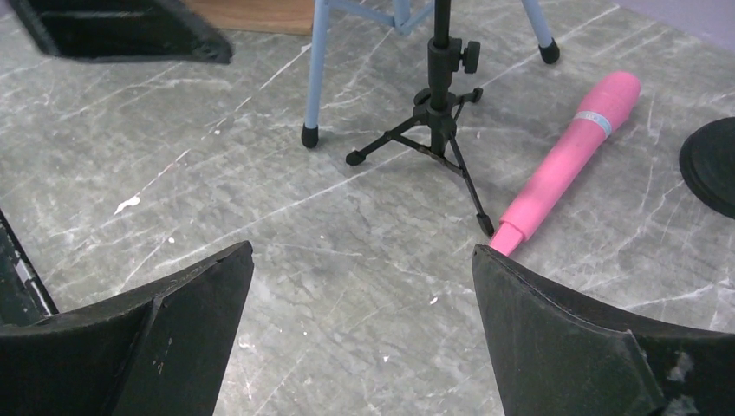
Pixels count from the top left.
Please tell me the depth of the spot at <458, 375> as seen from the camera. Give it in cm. Roughly 32.2 centimetres.
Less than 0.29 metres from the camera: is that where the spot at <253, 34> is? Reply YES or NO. NO
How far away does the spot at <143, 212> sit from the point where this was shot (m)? Approximately 0.435 metres.
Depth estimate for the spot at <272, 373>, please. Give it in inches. Estimated at 13.5 inches.
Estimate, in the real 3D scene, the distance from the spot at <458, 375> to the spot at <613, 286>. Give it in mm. 160 millimetres or so.
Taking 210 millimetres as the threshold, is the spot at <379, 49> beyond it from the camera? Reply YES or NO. YES
